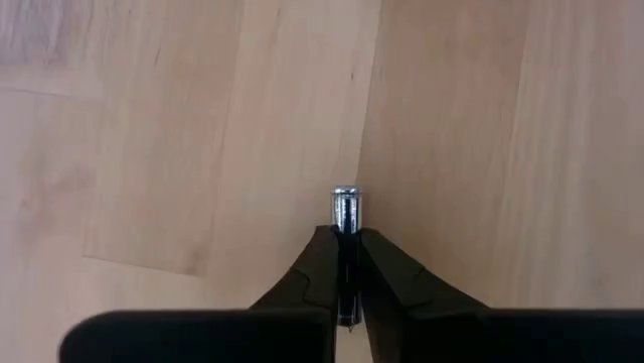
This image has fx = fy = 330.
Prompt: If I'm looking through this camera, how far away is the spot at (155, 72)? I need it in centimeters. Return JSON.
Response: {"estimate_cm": 8.6}

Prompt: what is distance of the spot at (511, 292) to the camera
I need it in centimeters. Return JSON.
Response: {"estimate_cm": 8.0}

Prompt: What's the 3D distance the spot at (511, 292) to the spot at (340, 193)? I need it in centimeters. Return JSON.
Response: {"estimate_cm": 4.9}

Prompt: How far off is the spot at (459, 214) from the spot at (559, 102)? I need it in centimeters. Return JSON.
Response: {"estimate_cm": 3.5}

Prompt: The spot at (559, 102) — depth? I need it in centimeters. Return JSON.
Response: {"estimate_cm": 7.6}

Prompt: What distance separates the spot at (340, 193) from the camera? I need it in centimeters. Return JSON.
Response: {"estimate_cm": 8.3}

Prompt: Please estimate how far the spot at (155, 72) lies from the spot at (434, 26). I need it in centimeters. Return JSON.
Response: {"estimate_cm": 7.2}

